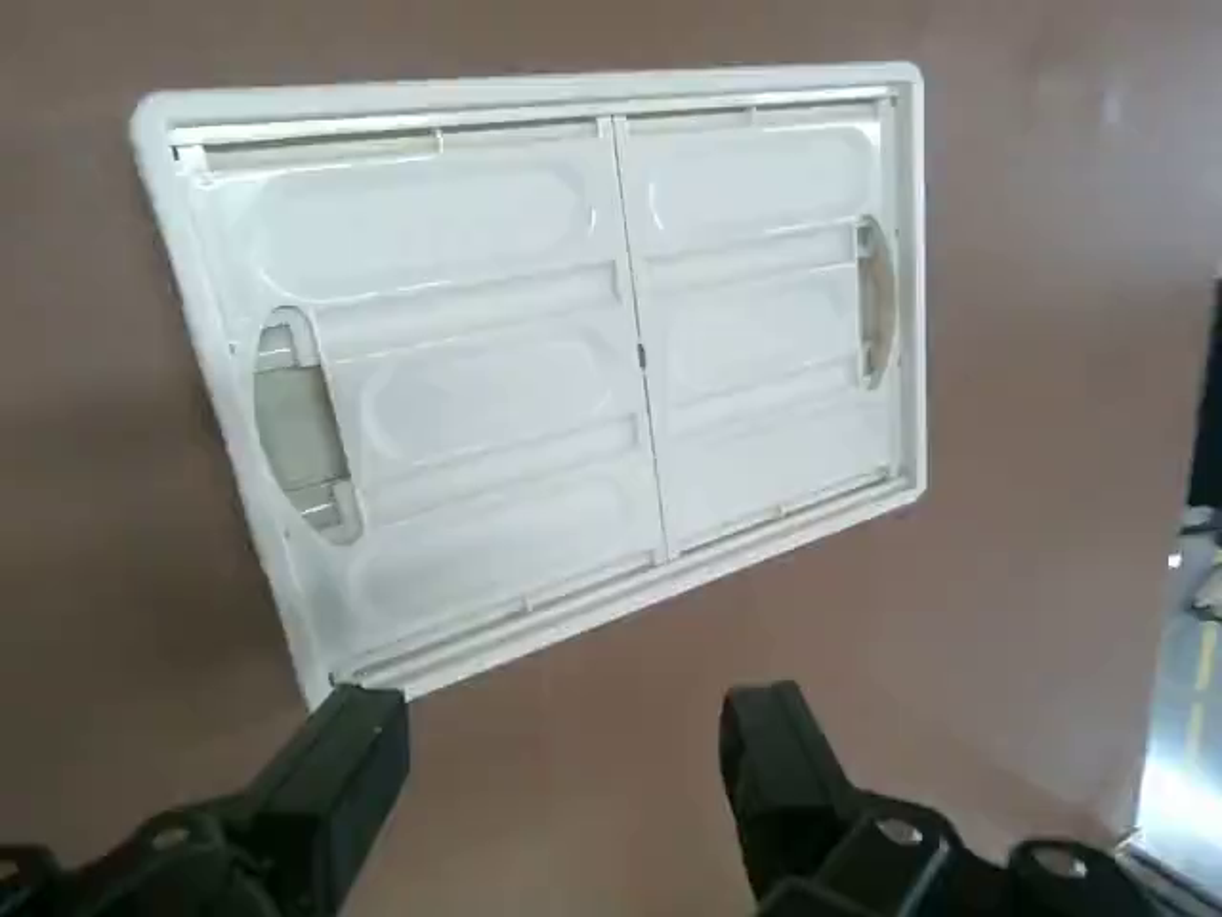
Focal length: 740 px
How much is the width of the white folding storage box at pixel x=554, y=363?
11.1 inches
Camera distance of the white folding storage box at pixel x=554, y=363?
15.1 inches
